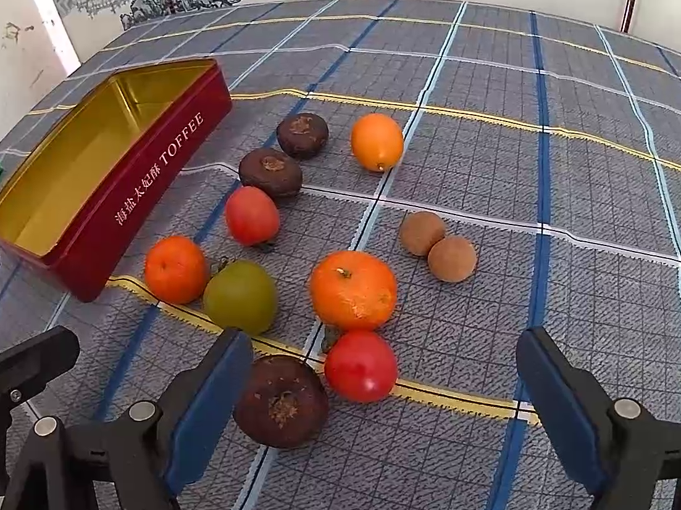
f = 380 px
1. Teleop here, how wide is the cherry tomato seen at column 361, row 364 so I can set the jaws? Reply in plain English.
Looks like 31 mm.
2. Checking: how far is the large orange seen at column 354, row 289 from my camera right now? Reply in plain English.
It's 166 mm away.
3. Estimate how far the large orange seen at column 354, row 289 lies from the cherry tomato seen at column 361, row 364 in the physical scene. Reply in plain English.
roughly 34 mm
